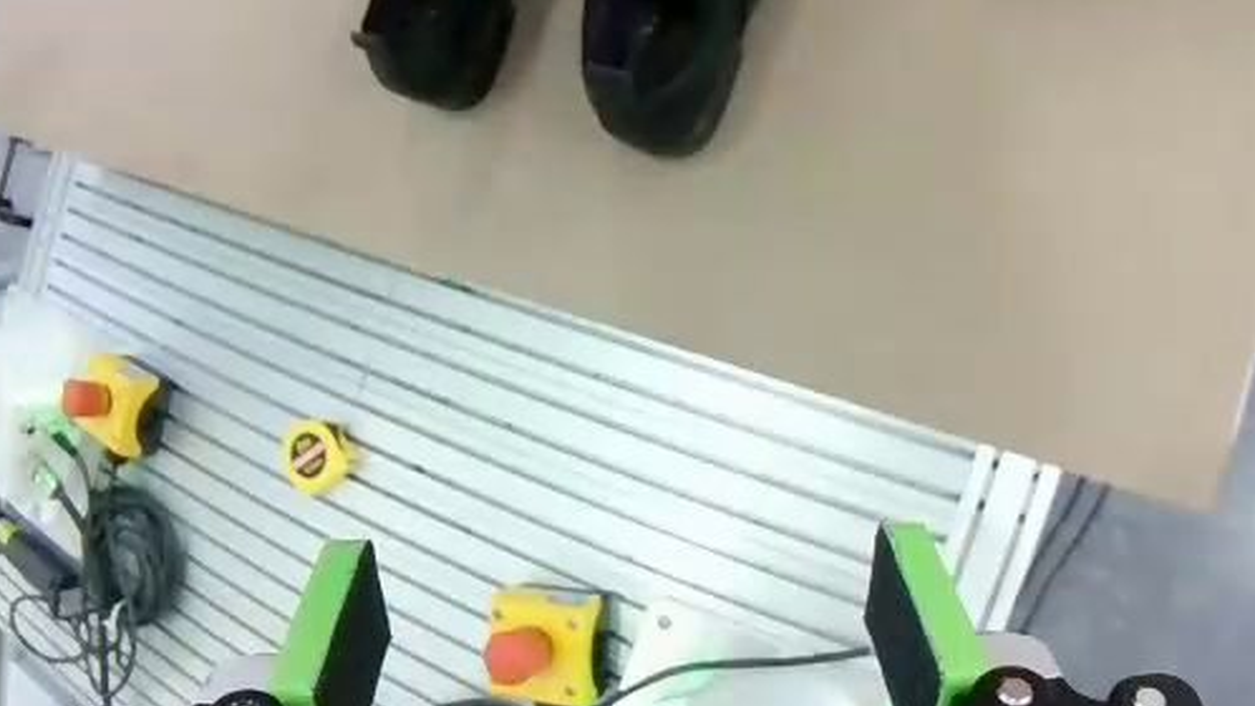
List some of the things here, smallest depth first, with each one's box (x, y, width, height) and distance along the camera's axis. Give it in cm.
- yellow tape measure: [282, 419, 76, 78], 72.2 cm
- coiled black cable: [8, 444, 176, 262], 79.4 cm

